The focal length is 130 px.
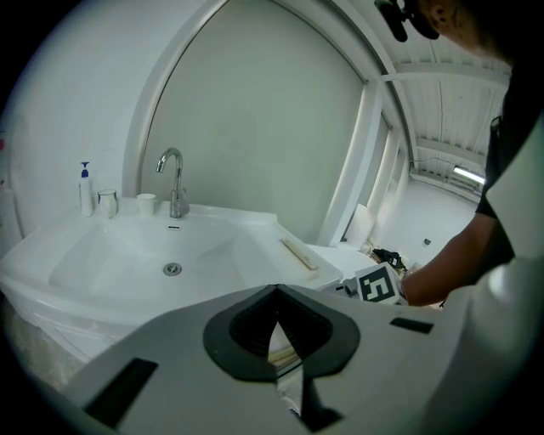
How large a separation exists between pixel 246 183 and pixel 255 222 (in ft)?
0.909

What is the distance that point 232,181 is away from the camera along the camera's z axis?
2.432ft

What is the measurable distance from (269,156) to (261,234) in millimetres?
534

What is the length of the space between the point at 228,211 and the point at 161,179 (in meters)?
0.406

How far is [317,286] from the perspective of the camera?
0.313 meters

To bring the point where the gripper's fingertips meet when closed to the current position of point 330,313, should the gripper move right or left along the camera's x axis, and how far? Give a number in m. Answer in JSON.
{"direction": "right", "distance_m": 0.022}

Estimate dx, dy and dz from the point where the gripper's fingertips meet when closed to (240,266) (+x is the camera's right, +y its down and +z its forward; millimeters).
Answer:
(-135, 131, 364)

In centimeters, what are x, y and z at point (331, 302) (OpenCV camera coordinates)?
(3.7, 5.3, 6.9)

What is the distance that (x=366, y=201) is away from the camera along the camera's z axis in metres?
1.817

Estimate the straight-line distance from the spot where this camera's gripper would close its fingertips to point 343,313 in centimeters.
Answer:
6.3

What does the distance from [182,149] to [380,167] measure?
253.2 centimetres

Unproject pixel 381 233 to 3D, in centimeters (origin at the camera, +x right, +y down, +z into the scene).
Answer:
(232.5, 30.7, 229.5)

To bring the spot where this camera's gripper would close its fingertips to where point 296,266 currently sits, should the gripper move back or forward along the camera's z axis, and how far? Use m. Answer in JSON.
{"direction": "forward", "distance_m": 0.300}

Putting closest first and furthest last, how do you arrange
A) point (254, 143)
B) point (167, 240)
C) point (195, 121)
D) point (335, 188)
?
1. point (167, 240)
2. point (195, 121)
3. point (254, 143)
4. point (335, 188)

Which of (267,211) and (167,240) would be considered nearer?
(167,240)

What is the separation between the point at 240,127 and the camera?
24.98 inches

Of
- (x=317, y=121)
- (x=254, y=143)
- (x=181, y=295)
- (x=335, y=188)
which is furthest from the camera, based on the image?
(x=335, y=188)

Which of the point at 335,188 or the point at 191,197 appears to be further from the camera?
the point at 335,188

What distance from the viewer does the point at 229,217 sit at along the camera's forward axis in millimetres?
608

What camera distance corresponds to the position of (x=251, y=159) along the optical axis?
74.4cm

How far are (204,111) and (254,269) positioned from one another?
31.55 inches

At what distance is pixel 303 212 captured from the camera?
1163 mm

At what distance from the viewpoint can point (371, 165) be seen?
4.918 ft

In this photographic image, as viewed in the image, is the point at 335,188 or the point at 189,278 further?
the point at 335,188

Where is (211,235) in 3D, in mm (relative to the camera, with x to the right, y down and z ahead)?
(-263, 70, 505)

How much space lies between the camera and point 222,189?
72.9 centimetres

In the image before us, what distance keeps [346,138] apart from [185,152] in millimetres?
1394
